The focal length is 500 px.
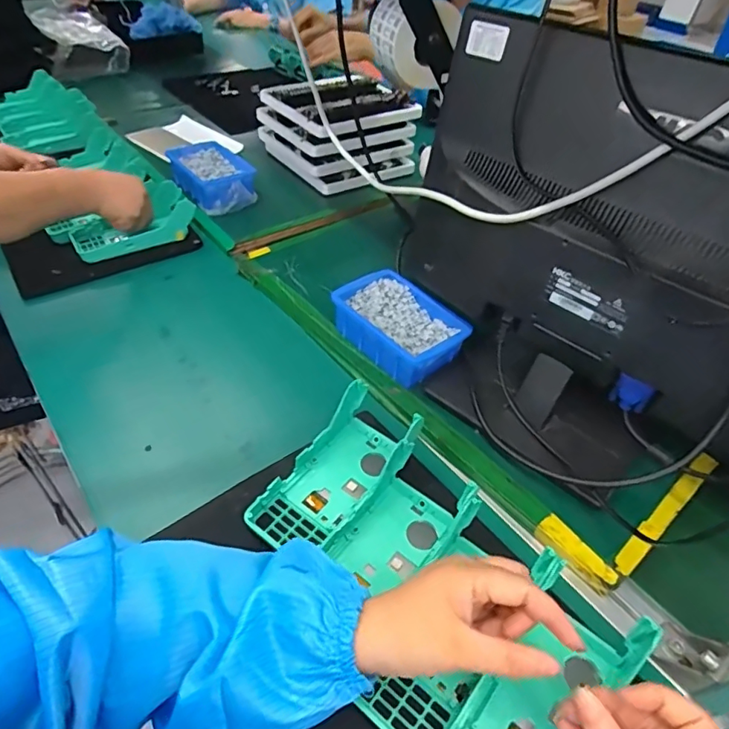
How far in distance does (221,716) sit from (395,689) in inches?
4.81

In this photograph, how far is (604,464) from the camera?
1.605 ft

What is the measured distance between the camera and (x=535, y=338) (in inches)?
19.71

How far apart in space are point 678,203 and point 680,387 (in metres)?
0.15

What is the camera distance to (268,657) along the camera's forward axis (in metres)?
0.32

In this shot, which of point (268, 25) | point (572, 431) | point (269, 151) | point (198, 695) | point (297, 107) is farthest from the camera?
point (268, 25)

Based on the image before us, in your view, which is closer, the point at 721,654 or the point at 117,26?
the point at 721,654

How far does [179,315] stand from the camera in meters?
0.73

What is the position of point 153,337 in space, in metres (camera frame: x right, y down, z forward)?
(-0.309, -0.040, 0.741)

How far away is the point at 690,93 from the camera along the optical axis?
1.224 feet

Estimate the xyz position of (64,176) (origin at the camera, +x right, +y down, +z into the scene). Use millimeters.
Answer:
(-367, -230, 618)

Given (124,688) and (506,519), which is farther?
(506,519)

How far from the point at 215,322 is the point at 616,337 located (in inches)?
21.60

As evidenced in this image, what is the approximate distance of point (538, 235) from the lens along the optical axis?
461 mm

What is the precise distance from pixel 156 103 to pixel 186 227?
60.9 cm

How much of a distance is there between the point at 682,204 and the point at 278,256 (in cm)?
50.8

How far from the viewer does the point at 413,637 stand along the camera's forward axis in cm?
30.8

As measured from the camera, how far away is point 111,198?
2.119 ft

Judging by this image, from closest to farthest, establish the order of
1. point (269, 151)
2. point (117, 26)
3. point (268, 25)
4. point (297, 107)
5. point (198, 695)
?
point (198, 695)
point (297, 107)
point (269, 151)
point (117, 26)
point (268, 25)

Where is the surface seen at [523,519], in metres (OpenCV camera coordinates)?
(0.145, 0.141, 0.460)

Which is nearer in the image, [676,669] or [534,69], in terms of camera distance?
[676,669]

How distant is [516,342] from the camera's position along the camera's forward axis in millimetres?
520

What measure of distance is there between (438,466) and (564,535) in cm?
12.3
